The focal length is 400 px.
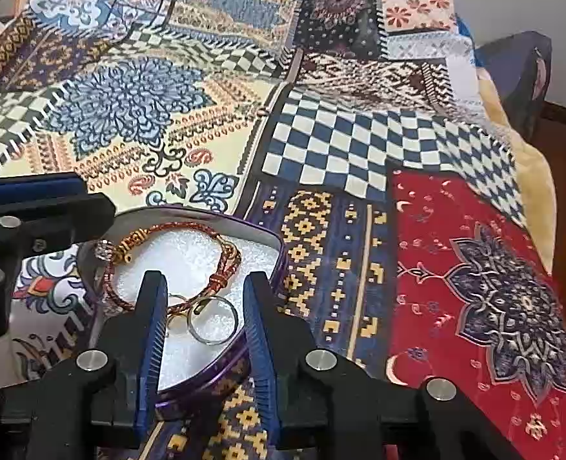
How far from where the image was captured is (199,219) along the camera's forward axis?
0.199 meters

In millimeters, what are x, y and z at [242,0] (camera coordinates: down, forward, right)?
(-374, 577, -53)

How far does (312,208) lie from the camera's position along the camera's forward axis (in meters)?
0.233

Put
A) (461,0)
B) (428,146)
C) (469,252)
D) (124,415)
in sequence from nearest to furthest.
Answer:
(124,415) → (469,252) → (428,146) → (461,0)

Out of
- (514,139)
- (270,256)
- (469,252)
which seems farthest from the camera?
(514,139)

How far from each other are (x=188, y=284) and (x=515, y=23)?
151.5cm

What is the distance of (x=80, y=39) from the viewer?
0.428 m

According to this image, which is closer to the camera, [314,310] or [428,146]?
[314,310]

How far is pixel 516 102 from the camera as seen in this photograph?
3.476 ft

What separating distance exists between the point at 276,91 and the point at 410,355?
22.5 centimetres

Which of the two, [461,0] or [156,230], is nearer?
[156,230]

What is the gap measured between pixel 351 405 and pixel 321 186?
188mm

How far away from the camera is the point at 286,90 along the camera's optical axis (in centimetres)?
31.7

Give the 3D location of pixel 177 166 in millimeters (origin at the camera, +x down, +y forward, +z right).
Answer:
(-40, 244, -67)

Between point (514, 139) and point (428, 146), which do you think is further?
point (514, 139)

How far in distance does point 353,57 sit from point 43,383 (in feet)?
1.859

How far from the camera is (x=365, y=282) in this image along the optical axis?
8.01 inches

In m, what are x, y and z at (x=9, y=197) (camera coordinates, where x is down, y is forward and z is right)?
(-0.010, 0.119, -0.097)

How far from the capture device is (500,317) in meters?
0.193

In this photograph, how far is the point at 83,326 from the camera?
186mm

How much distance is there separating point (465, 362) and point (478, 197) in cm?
14.6

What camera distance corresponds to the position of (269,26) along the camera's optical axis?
0.554 metres

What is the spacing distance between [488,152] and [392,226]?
0.187 metres
